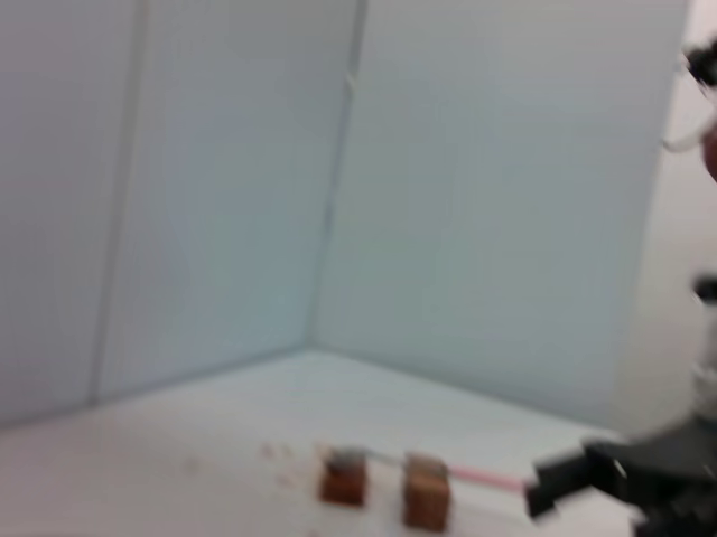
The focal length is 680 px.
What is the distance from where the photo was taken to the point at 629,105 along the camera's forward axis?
903 mm

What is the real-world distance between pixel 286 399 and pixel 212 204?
23.4 cm

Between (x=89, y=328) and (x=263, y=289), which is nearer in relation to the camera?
(x=89, y=328)

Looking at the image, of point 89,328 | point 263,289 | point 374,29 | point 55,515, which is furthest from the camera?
point 374,29

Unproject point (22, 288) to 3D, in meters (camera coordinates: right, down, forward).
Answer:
(-0.258, 0.013, 0.542)

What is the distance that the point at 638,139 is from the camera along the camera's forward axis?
901 mm

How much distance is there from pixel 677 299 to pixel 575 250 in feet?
2.965

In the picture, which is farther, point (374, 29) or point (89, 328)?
point (374, 29)

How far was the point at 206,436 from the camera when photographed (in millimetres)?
628

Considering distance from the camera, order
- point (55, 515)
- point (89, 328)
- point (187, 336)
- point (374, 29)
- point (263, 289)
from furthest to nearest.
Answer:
point (374, 29) > point (263, 289) > point (187, 336) > point (89, 328) > point (55, 515)

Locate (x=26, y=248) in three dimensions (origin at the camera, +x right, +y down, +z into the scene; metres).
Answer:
(-0.253, -0.018, 0.538)

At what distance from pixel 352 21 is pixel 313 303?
420 millimetres

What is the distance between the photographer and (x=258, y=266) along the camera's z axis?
85.6 centimetres

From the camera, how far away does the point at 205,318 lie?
771mm

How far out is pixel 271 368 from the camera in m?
0.884

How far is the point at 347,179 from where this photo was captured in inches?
40.54

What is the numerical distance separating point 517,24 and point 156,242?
0.593 metres

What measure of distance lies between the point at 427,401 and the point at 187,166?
0.418 metres

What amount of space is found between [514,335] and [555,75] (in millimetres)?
360

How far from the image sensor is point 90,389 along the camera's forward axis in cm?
63.6

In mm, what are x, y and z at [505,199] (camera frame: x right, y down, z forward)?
(217, -101, 957)

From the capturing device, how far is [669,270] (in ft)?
5.544

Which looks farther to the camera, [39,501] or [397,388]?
[397,388]
